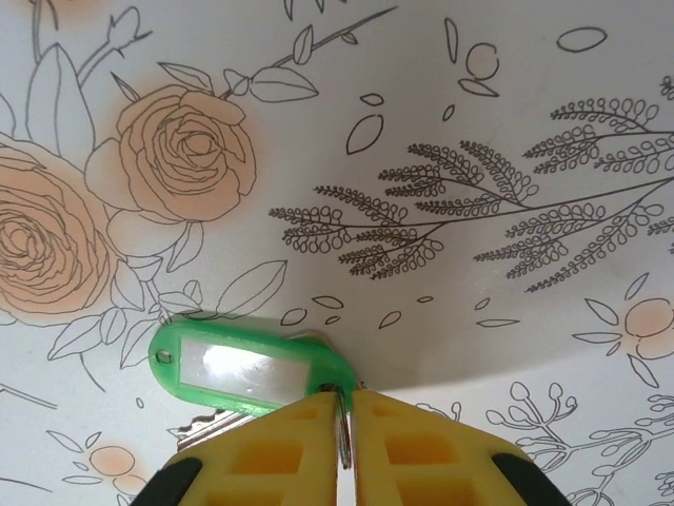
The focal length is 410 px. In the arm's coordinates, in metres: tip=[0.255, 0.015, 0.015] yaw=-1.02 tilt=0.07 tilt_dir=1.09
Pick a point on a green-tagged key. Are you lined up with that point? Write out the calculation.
Green-tagged key: at (246, 371)
Going straight down, the gripper lands at: (345, 389)
Gap right in the picture: about -0.022 m
Gap up in the picture: about 0.008 m
Picture right, in the arm's axes = (cos(yaw), sin(yaw)) = (cos(-1.02), sin(-1.02)) = (0.523, -0.852)
Picture up, in the arm's axes = (-sin(yaw), cos(yaw)) = (0.852, 0.523)
Move = gap right * picture right + gap up * picture up = -0.022 * (0.523, -0.852) + 0.008 * (0.852, 0.523) = (-0.005, 0.023) m
Target = tip + move = (0.255, 0.015) + (-0.005, 0.023) = (0.250, 0.038) m
Length of the move = sqrt((-0.005)^2 + 0.023^2) = 0.024 m
Lined up (within 0.02 m)? 0.024 >= 0.02, so no
